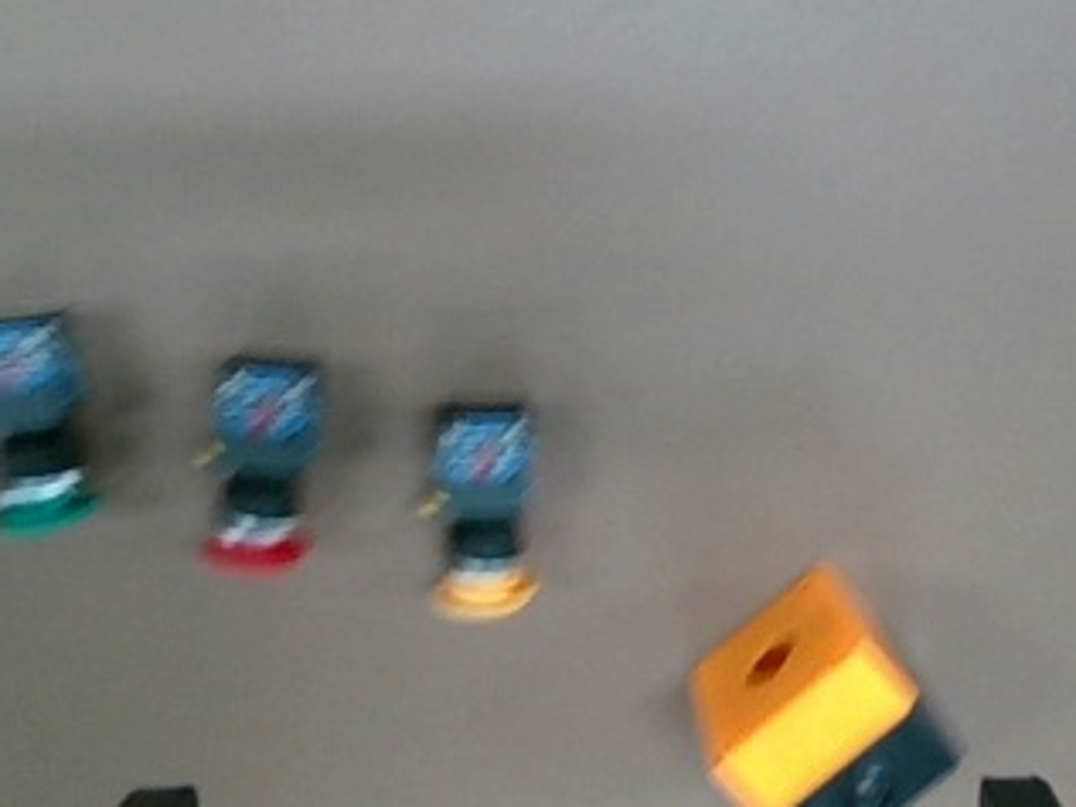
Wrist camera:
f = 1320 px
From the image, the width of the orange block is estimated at 3.1 inches.
